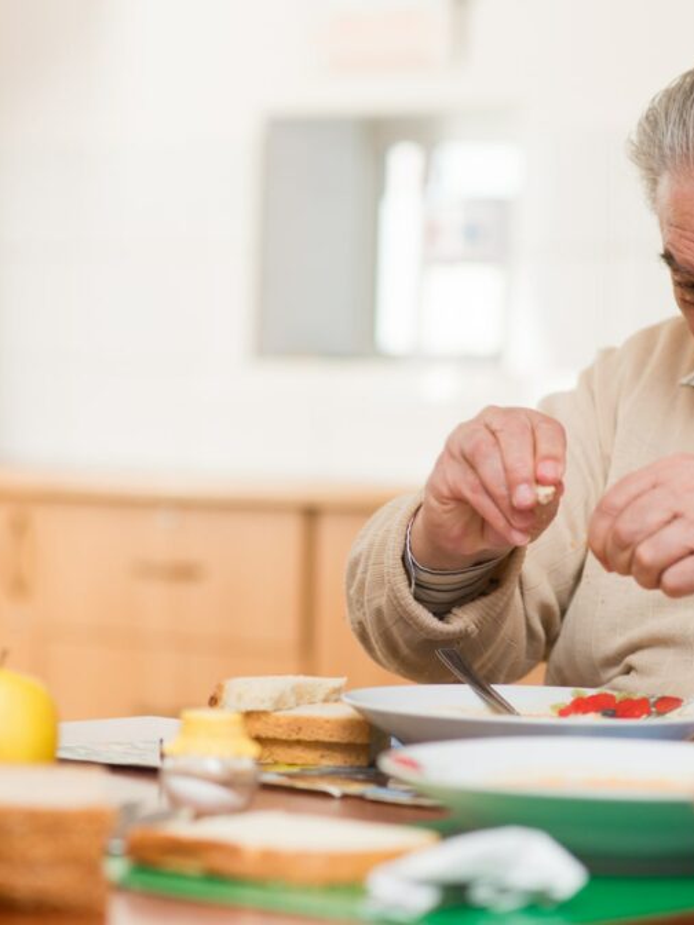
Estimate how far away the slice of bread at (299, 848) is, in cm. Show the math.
Edges: (131, 830), (400, 858)
Physical span: about 13.3 cm
Apparent span = sqrt((400 - 131)^2 + (858 - 830)^2) = 270 px
Focal length: about 3070 px
Distance = focal length * physical span / apparent span = 3070 * 13.3 / 270 = 151.2 cm
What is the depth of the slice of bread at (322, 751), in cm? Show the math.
Edges: (259, 751), (374, 757)
Physical span: about 6.9 cm
Apparent span = sqrt((374 - 259)^2 + (757 - 751)^2) = 115 px
Distance = focal length * physical span / apparent span = 3070 * 6.9 / 115 = 184.2 cm
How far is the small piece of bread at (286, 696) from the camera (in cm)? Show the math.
Edges: (210, 695), (344, 691)
Physical span: about 8.1 cm
Apparent span = sqrt((344 - 210)^2 + (695 - 691)^2) = 134 px
Distance = focal length * physical span / apparent span = 3070 * 8.1 / 134 = 185.6 cm
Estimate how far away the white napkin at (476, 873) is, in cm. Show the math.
Edges: (364, 889), (579, 860)
Physical span: about 10.3 cm
Apparent span = sqrt((579 - 364)^2 + (889 - 860)^2) = 217 px
Distance = focal length * physical span / apparent span = 3070 * 10.3 / 217 = 145.7 cm
